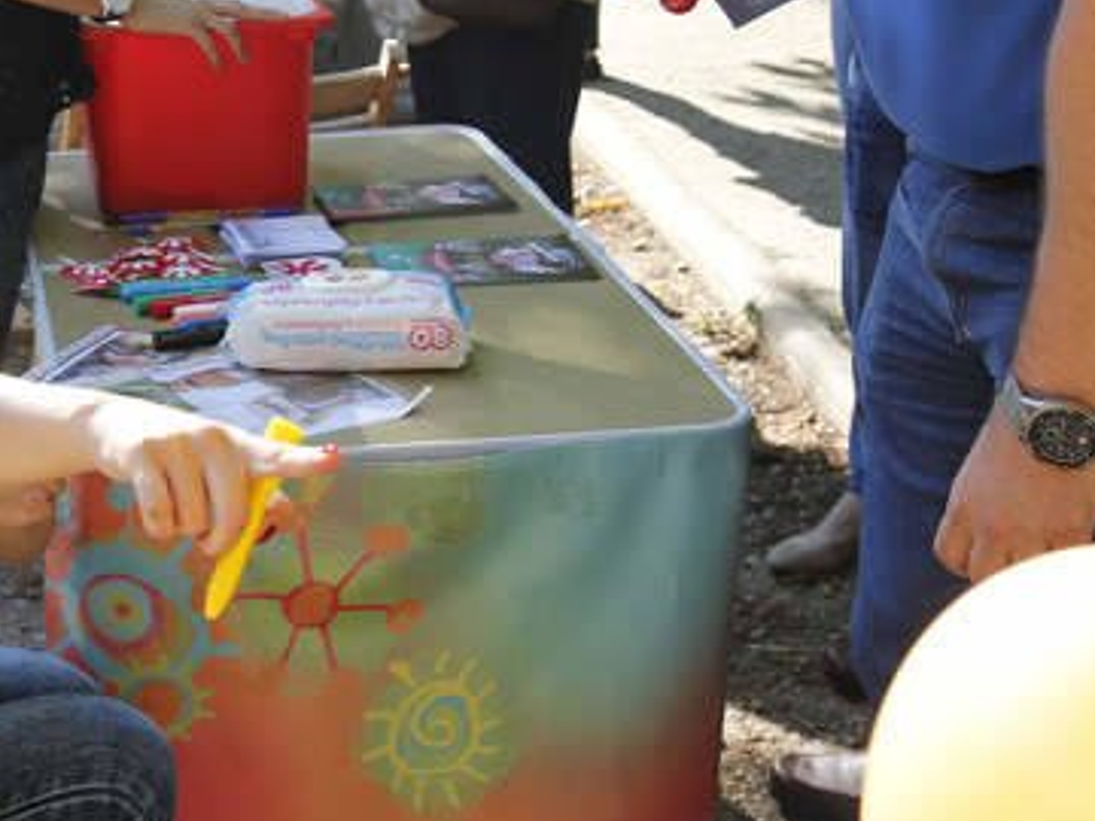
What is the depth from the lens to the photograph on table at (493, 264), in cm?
270.5
